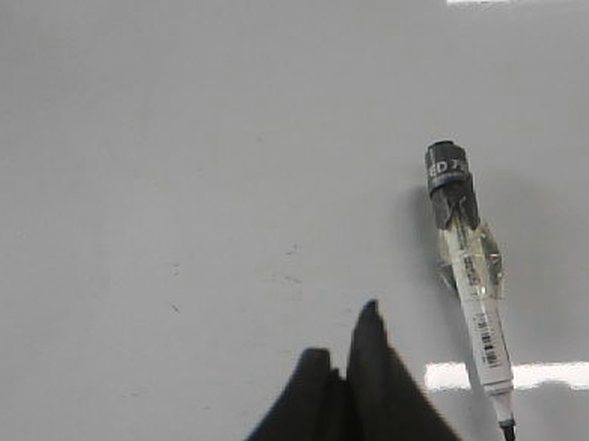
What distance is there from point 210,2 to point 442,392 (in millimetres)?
234

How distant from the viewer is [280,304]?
0.355 metres

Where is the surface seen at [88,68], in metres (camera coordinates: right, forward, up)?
(-0.107, 0.397, 0.079)

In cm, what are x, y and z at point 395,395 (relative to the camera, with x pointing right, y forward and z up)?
(1.4, 10.1, -2.4)

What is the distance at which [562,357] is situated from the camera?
33.4 cm

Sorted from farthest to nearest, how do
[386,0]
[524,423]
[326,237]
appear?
[386,0] → [326,237] → [524,423]

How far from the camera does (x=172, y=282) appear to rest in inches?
14.30

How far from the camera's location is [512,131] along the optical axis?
0.365 meters

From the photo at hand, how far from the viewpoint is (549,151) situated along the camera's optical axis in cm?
36.1

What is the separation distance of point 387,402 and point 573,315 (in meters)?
0.269

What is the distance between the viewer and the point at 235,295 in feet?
1.176

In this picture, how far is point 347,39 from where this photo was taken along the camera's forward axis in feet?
1.271

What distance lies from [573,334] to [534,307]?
21mm

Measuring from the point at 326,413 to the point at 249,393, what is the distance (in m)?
0.250

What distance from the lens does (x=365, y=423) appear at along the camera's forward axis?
0.103 metres

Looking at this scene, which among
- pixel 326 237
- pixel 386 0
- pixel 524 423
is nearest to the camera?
pixel 524 423

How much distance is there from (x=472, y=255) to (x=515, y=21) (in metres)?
0.136

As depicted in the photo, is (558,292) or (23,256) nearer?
(558,292)

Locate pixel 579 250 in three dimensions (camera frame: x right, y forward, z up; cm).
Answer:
(13.7, 34.6, -1.4)

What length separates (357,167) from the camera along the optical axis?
0.369 meters

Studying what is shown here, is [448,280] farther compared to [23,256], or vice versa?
[23,256]

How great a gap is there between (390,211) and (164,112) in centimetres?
12.7

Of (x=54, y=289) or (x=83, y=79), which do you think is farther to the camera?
(x=83, y=79)
